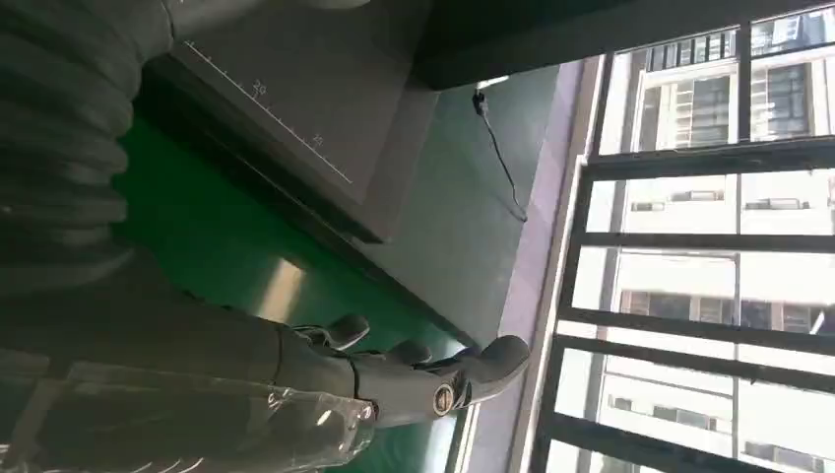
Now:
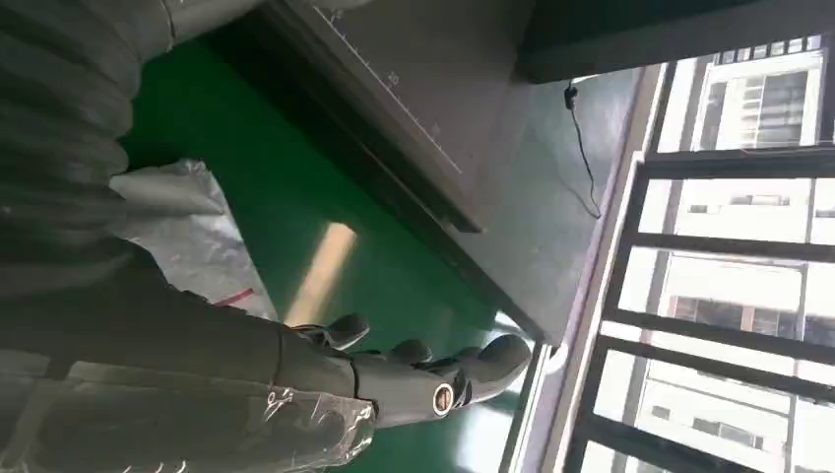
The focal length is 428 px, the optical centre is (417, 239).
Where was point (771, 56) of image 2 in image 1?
[695, 63]
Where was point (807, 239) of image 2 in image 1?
[738, 231]
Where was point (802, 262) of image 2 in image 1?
[735, 252]
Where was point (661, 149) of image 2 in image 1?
[602, 151]
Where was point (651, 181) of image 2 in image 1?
[595, 183]
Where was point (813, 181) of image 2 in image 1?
[739, 177]
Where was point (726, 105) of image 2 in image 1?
[661, 109]
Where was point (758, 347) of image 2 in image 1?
[703, 335]
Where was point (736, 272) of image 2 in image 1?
[679, 265]
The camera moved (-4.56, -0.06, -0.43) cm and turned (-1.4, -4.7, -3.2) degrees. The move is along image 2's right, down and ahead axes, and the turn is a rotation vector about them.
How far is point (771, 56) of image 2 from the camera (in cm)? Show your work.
Match in image 1: (695, 63)
Lens distortion: small
With the camera's turn undone = (695, 63) rotated by (1.4, 4.7, 3.2) degrees = (762, 57)
Shift in x = 762 - 771 = -9 px, too small to triangulate
Estimated depth ~ 228.3 cm
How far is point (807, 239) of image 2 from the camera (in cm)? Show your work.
Match in image 1: (738, 231)
Lens distortion: small
With the camera's turn undone = (738, 231) rotated by (1.4, 4.7, 3.2) degrees = (797, 240)
Shift in x = 797 - 807 = -10 px
Pixels from centre = 797 - 417 = 380 px
Depth = (focal length * move right - pixels from centre * move ahead) / shift = (428 * (-4.56) - 380 * (-0.43)) / (-10) = (-1951.68 - (-163.4)) / (-10) = -1788.28 / (-10) = 178.8 cm
